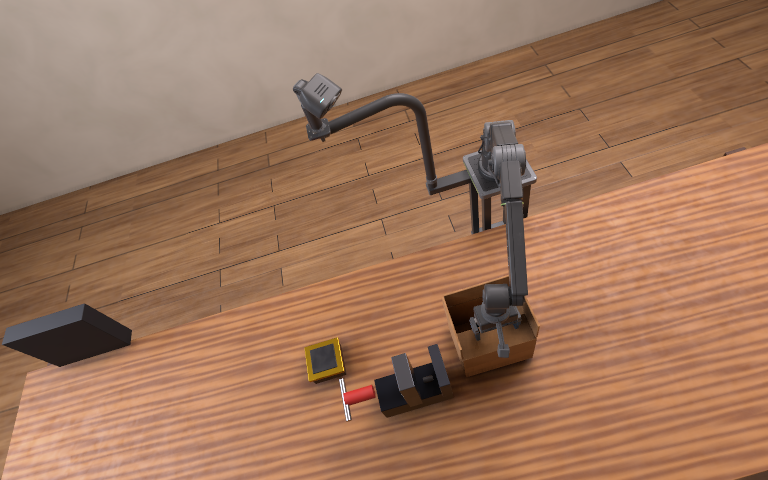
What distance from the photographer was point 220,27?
2618 mm

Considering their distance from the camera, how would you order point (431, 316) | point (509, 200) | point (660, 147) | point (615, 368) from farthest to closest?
point (660, 147)
point (431, 316)
point (615, 368)
point (509, 200)

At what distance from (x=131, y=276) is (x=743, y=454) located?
2954mm

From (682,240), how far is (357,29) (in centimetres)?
224.3

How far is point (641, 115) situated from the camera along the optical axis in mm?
2635

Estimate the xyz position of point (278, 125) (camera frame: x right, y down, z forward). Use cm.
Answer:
(-77.0, -83.6, 325.3)

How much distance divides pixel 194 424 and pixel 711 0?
396.5cm

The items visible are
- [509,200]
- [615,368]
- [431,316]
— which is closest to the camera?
[509,200]

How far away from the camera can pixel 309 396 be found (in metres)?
1.34

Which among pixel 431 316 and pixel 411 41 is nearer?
pixel 431 316

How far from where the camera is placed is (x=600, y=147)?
2567mm

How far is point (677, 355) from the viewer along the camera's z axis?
1.21 metres

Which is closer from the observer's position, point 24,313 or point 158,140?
point 24,313

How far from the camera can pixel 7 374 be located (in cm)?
253.1

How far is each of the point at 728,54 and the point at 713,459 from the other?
8.967 ft

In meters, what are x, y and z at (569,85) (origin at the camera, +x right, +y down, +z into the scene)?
(1.201, -1.000, 2.886)

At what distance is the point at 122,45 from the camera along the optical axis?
2.57 meters

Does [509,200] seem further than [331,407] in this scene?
No

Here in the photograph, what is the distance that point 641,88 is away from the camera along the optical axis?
274.9 cm

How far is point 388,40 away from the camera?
9.594 ft

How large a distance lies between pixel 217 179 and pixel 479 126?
70.73 inches

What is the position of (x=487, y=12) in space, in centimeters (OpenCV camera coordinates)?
(67.9, -149.3, 292.6)

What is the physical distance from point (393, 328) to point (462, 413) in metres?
0.33
